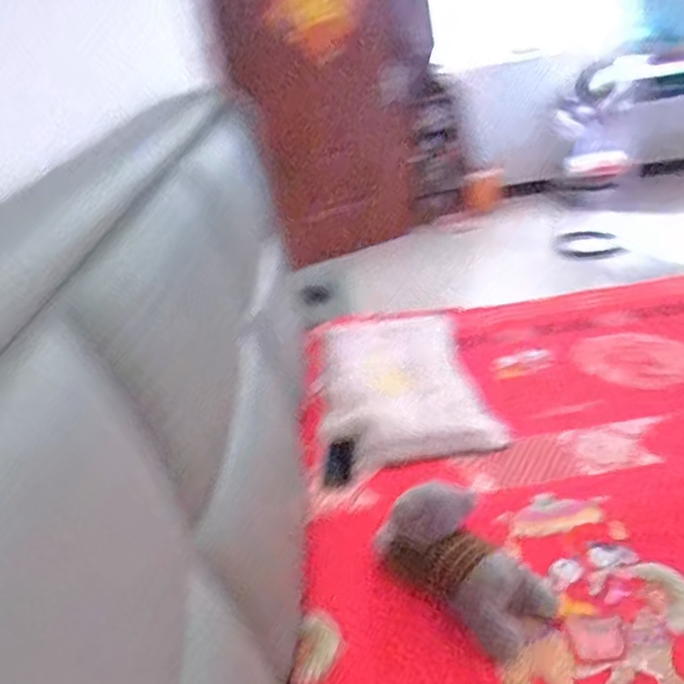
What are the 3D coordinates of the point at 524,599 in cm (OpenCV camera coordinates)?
(29.9, 42.1, 103.0)

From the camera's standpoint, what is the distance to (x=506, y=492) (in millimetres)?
1235

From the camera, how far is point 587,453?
1312mm

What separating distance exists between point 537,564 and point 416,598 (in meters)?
0.235

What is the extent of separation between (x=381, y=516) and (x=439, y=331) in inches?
27.31

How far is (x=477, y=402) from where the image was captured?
1601 millimetres

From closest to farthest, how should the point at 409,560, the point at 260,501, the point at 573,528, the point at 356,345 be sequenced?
the point at 409,560 < the point at 573,528 < the point at 260,501 < the point at 356,345

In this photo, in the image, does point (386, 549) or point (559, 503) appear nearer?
point (386, 549)

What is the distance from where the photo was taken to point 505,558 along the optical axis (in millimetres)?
1089

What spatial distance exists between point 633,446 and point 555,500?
22.9cm

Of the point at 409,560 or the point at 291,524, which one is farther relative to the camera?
the point at 291,524

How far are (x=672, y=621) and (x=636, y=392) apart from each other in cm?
63.8

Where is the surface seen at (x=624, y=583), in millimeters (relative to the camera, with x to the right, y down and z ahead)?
(467, 399, 1040)

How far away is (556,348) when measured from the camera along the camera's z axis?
172.1 cm

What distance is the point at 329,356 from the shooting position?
1.719m

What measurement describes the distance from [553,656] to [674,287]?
130.3 cm

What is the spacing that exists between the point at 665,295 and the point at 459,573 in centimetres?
119.0

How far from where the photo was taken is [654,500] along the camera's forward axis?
1190 millimetres

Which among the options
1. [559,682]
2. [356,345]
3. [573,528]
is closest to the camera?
[559,682]

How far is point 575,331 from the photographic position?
1769 millimetres

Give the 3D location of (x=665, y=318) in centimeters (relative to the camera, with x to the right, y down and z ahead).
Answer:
(89.2, -6.4, 173.6)

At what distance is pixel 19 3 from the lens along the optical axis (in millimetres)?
1621

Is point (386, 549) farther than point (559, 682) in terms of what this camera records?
Yes
